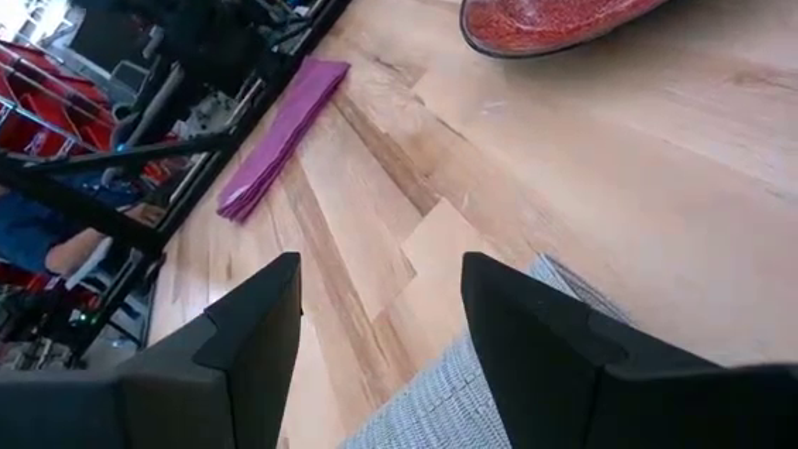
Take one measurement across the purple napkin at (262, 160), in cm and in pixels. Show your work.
Physical size ~ 24.2 cm
Edge pixels: (225, 216), (329, 61)
Size in pixels = sqrt((329 - 225)**2 + (216 - 61)**2) = 187 px
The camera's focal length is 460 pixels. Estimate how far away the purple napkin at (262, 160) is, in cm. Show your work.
Distance = focal length * physical size / size in pixels = 460 * 24.2 / 187 = 59.5 cm
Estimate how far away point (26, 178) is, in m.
0.678
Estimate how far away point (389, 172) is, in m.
0.364
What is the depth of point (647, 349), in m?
0.061
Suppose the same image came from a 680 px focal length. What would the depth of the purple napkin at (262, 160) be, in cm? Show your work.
Distance = focal length * physical size / size in pixels = 680 * 24.2 / 187 = 88.0 cm
